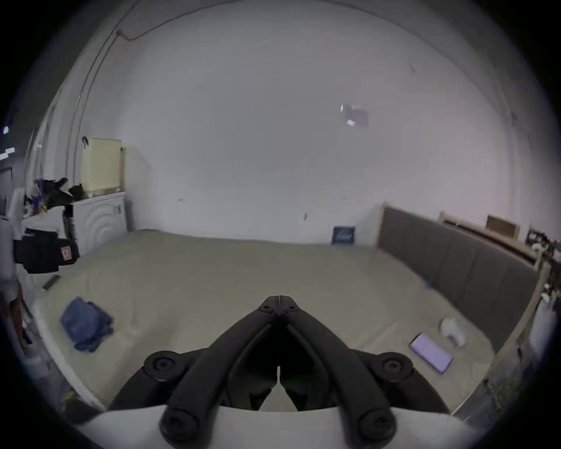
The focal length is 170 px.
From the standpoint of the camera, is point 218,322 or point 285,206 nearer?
point 218,322

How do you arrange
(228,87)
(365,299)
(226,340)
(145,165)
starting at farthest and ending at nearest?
(145,165)
(228,87)
(365,299)
(226,340)

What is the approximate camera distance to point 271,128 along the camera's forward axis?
3.376 feet

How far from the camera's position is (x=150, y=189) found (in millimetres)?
1130

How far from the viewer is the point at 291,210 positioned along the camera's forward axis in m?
1.162

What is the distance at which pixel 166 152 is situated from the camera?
1061mm

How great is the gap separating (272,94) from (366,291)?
4.384 ft

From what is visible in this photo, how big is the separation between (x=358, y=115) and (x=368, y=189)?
1.891 feet

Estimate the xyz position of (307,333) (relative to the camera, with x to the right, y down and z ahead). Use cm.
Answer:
(1.2, 4.9, 6.5)

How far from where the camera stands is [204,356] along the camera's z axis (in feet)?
0.153

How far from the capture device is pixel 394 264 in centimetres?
76.6

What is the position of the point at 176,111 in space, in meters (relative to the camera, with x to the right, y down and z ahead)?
(-0.858, -0.927, 0.976)

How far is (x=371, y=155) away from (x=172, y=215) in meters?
1.626

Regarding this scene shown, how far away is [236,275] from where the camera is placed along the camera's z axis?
0.699 m

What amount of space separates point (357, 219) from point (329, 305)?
82.8 centimetres

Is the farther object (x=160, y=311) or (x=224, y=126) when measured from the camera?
(x=224, y=126)

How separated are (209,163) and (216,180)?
13.7 cm

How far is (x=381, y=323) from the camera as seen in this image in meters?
0.415

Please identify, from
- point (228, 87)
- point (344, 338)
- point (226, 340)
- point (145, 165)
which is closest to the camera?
point (226, 340)

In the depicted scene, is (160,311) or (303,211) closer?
(160,311)

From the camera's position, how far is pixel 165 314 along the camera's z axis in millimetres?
393

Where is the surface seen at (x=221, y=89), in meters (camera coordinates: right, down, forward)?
(-0.456, -1.044, 0.943)

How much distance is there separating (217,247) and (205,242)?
0.133 meters
